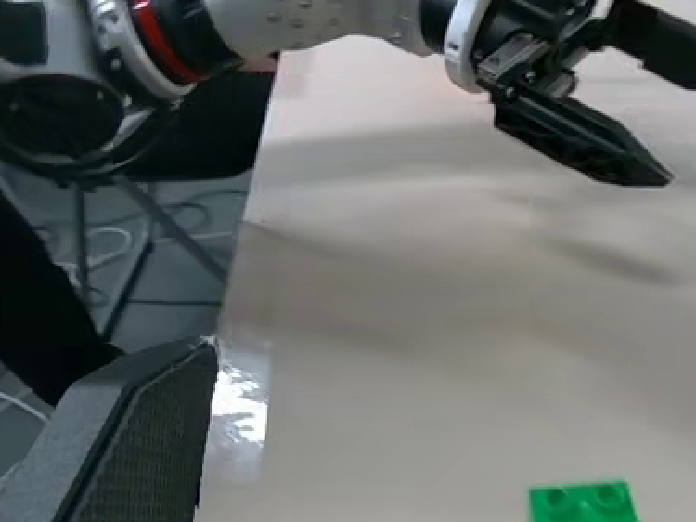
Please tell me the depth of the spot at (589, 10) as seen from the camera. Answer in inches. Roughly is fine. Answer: It's 12 in away.
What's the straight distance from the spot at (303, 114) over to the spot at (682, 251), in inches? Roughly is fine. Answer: About 11 in.
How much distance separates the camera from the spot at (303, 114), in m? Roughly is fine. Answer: The spot at (303, 114) sits about 0.51 m away.
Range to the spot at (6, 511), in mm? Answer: The depth is 62 mm.
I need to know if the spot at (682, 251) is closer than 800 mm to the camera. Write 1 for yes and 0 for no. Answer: 1
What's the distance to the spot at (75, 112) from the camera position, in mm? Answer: Maybe 369 mm.
